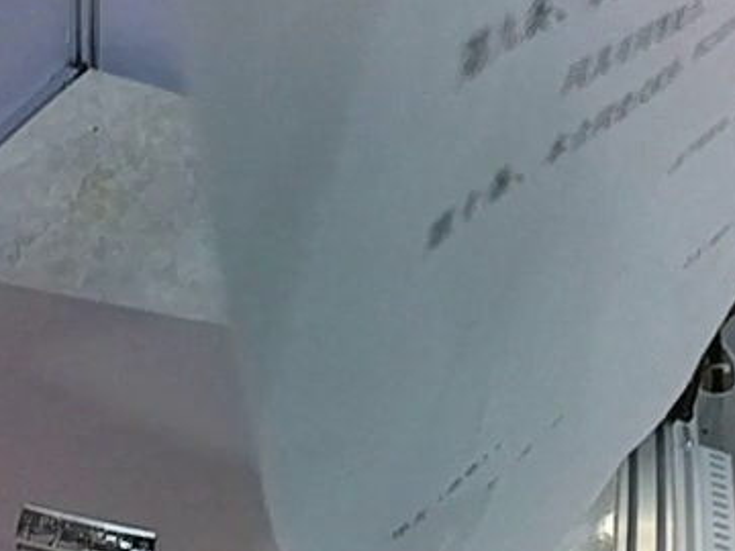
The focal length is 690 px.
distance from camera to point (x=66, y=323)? ~56 cm
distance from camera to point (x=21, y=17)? ~71 cm
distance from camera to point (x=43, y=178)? ~67 cm
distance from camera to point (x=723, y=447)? ~61 cm
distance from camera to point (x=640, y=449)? ~59 cm
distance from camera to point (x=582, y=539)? ~51 cm
